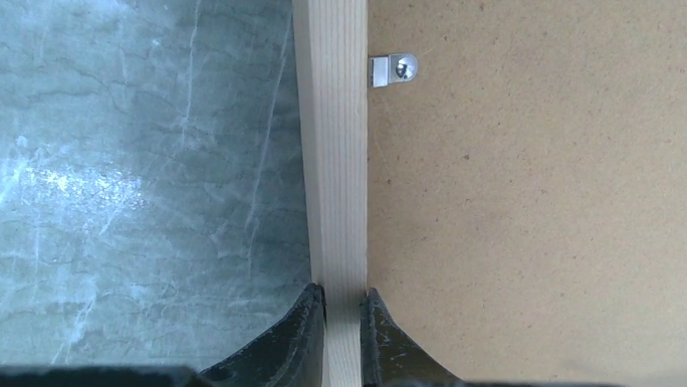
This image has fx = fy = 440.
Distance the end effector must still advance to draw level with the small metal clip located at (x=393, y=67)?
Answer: 1.3 inches along the approach axis.
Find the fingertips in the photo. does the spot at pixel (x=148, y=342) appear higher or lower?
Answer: The spot at pixel (x=148, y=342) is lower in the photo.
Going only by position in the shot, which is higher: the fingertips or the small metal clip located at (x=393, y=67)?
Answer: The small metal clip located at (x=393, y=67) is higher in the shot.
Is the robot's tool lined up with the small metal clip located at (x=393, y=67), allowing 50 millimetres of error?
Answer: no
